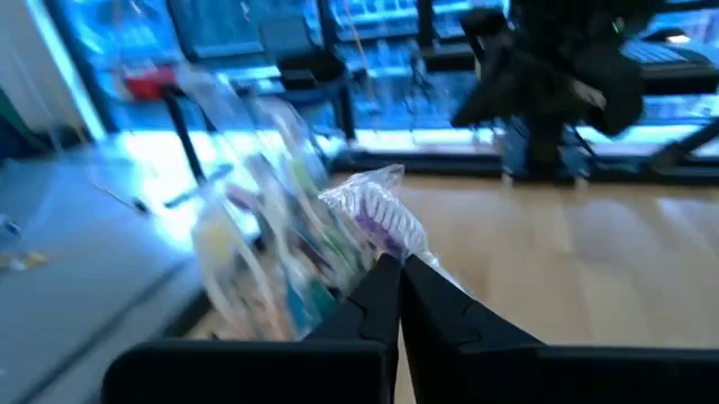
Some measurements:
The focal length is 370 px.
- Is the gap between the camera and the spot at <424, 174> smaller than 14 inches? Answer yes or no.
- no
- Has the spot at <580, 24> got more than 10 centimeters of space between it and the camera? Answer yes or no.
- yes
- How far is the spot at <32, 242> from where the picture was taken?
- 237.5 centimeters
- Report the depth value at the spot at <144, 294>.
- 178.3 centimeters
